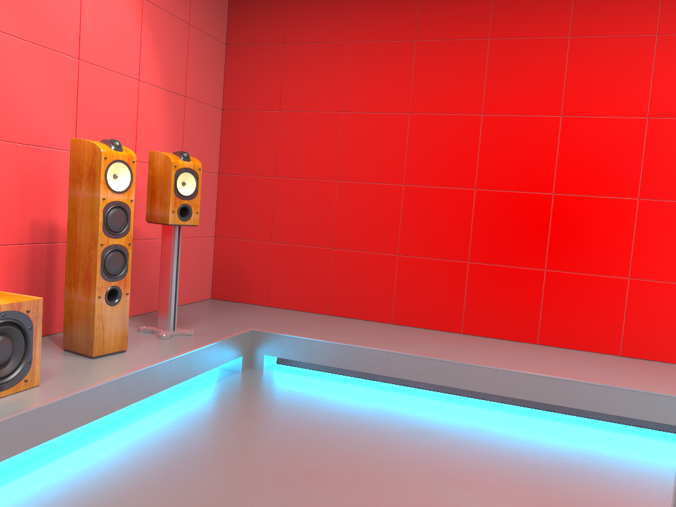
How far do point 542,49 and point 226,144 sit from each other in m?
2.39

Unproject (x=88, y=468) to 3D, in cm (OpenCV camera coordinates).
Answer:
(-95, 82, 222)

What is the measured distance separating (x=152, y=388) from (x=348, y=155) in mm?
2227

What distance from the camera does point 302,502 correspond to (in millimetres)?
2088

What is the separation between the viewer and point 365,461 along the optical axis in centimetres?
247

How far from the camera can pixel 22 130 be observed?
9.47ft

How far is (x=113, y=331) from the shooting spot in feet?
9.43

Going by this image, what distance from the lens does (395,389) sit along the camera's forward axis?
138 inches

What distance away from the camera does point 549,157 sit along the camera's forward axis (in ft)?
12.5

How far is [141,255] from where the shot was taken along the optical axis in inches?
151

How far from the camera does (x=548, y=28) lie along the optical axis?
12.4 ft

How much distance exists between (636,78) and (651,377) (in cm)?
181

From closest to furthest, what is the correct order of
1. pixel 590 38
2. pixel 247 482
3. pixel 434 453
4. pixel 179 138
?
pixel 247 482, pixel 434 453, pixel 590 38, pixel 179 138

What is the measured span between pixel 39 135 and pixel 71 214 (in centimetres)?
50

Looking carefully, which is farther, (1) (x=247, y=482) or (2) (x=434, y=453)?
(2) (x=434, y=453)

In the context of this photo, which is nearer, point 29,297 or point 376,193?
point 29,297

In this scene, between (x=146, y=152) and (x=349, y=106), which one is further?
(x=349, y=106)

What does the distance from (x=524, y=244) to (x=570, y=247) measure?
0.29 metres

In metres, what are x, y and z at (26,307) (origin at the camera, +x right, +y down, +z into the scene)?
(-1.21, 0.21, 2.27)

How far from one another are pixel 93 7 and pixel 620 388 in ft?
11.4

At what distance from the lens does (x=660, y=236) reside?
3615 mm

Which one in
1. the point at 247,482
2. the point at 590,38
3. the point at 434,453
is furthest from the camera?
the point at 590,38

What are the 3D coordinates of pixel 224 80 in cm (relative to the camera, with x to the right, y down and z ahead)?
(-89, -135, 457)
